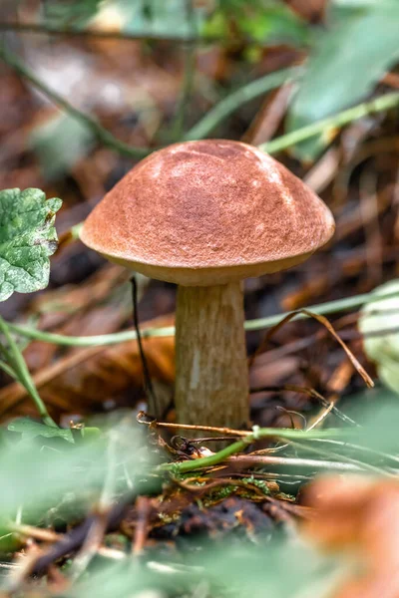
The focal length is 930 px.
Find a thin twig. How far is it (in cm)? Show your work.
Location: (290, 462)
Edge pixels: (226, 458), (365, 467)
Span in the image = sqrt((365 - 226)^2 + (467 - 458)^2) = 139 px
Real span ≈ 4.1 cm
Depth = focal length * real span / span in the image = 930 * 4.1 / 139 = 27.4 cm
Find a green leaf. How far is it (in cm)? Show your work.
Location: (38, 430)
Edge pixels: (8, 425), (72, 437)
Span in the image = sqrt((72 - 8)^2 + (437 - 425)^2) = 65 px
Real span ≈ 2.0 cm
Depth = focal length * real span / span in the image = 930 * 2.0 / 65 = 28.6 cm
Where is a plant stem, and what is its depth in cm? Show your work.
Location: (251, 440)
Edge pixels: (158, 467), (351, 430)
Span in the image = sqrt((351 - 158)^2 + (467 - 430)^2) = 197 px
Real span ≈ 5.6 cm
Depth = focal length * real span / span in the image = 930 * 5.6 / 197 = 26.4 cm
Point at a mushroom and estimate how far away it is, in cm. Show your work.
Location: (208, 253)
Edge pixels: (208, 140), (212, 425)
Span in the image = sqrt((212 - 208)^2 + (425 - 140)^2) = 285 px
Real span ≈ 9.4 cm
Depth = focal length * real span / span in the image = 930 * 9.4 / 285 = 30.7 cm
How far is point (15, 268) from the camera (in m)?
0.298
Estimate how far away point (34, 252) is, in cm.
29.8
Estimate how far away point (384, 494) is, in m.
0.212
